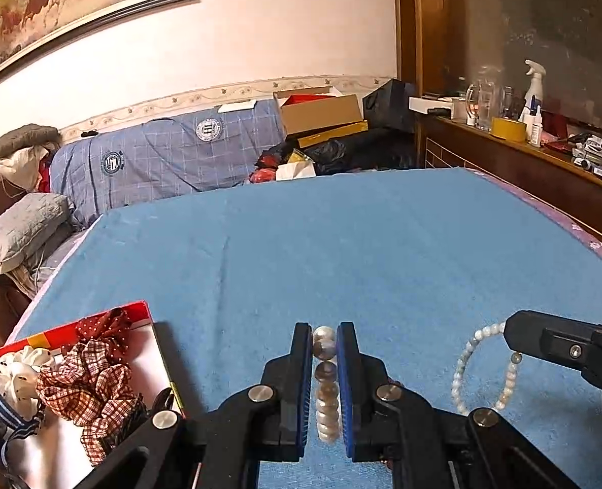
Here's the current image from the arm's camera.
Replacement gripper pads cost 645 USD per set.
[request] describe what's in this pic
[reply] Black robot grippers hold pearl-like beaded bracelets over a blue-covered surface, with a shallow box of scrunchies at the left and assorted household items in the background.
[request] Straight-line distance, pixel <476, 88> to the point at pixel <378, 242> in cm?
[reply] 73.8
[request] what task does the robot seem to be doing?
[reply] handling or sorting hair and jewelry accessories
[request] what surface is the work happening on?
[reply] a table-like surface with a blue cloth
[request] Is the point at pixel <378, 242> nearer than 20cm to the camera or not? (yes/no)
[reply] no
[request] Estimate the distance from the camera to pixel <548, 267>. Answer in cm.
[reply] 31.8
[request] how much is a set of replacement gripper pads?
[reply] A set costs 645 USD.
